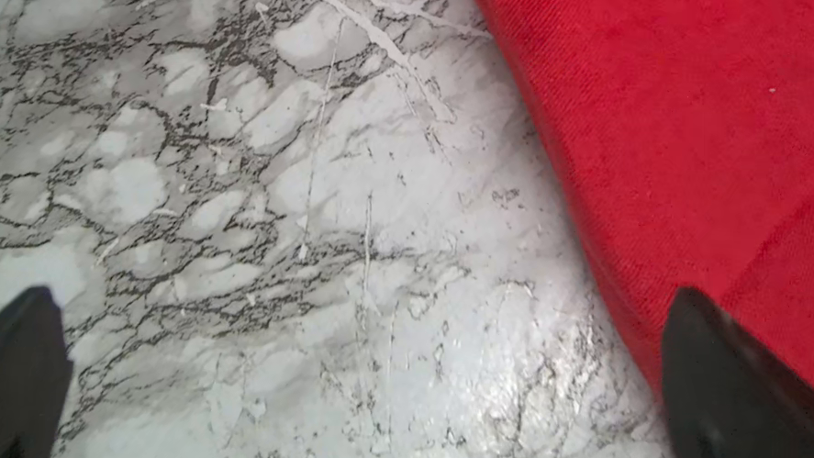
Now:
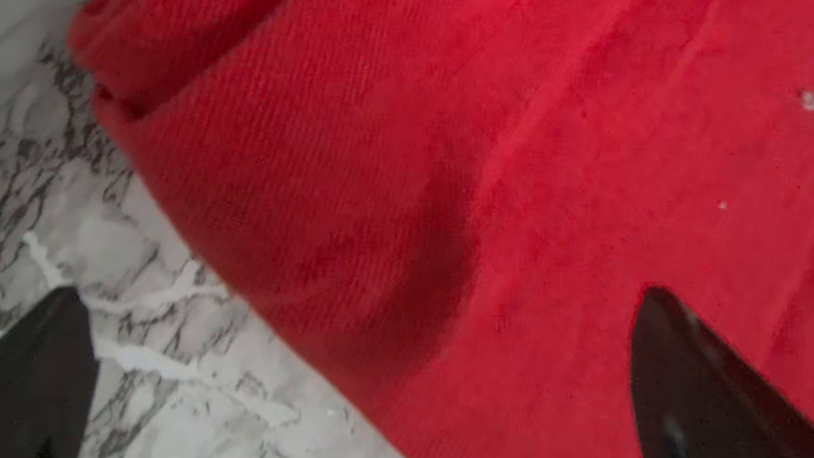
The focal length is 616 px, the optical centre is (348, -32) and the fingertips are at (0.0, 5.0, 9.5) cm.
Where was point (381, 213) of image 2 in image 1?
out of view
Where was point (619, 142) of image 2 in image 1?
[705, 7]
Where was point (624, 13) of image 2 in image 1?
out of view
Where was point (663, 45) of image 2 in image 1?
out of view
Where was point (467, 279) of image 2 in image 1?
[596, 0]
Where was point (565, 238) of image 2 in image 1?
[657, 32]
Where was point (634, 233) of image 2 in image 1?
[703, 73]
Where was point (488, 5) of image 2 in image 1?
out of view
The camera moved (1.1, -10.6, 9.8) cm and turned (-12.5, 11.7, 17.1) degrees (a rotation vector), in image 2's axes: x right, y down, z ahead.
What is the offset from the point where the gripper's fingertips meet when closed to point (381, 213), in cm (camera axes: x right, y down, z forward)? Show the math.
Match in image 1: out of view, so can't triangulate
Depth by eye ≈ 10.9 cm
Right of the camera ≈ 0.6 cm
Down from the camera ≈ 4.1 cm
From the fingertips = (right, down, depth) - fingertips = (0.6, 4.1, 10.9) - (0.0, 5.0, 9.5) = (0.6, -0.9, 1.4) cm
Between the fingers? no
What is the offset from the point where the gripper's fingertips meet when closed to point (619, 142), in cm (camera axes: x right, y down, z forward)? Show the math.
Match in image 1: (705, 7)
Lens distortion: small
With the camera's turn undone = (705, 7) rotated by (12.5, -11.7, -17.1) degrees = (538, -207)
Shift in y = -207 - 142 = -349 px
Pixels from centre = -207 - (-32) = -175 px
Depth = (focal length × move down - pixels from centre × move ahead) / shift = (616 × (-10.6) - (-175) × 9.8) / (-349) = (-6529.6 - (-1715)) / (-349) = -4814.6 / (-349) = 13.8 cm
Right of the camera ≈ 6.1 cm
Down from the camera ≈ 3.7 cm
From the fingertips = (right, down, depth) - fingertips = (6.1, 3.7, 13.8) - (0.0, 5.0, 9.5) = (6.1, -1.3, 4.3) cm
Between the fingers? no
